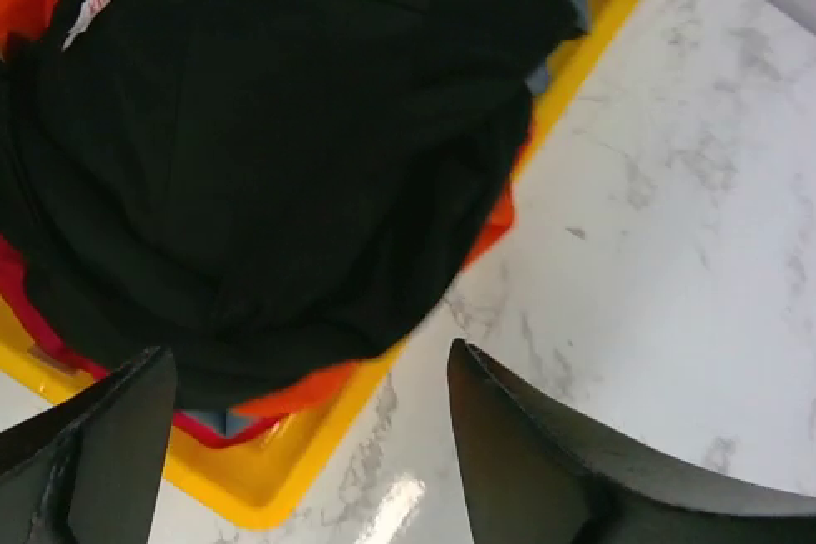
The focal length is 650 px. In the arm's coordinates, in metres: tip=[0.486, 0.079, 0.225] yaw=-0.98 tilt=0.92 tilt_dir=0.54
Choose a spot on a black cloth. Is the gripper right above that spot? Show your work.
Black cloth: at (248, 178)
Where the gripper would land: (297, 346)
Error right in the image ≈ -0.017 m
Error up in the image ≈ 0.056 m
Image right, in the arm's axes = (cos(yaw), sin(yaw)) = (cos(-0.98), sin(-0.98)) = (0.557, -0.830)
Image up, in the arm's axes = (-sin(yaw), cos(yaw)) = (0.830, 0.557)
Move = error right · image right + error up · image up = -0.017 · (0.557, -0.830) + 0.056 · (0.830, 0.557) = (0.037, 0.045) m
Target = tip + move = (0.486, 0.079) + (0.037, 0.045) = (0.523, 0.124) m
Distance to move = √(0.037² + 0.045²) = 0.058 m
Lined up (within 0.02 m)? 0.058 ≥ 0.02, so no
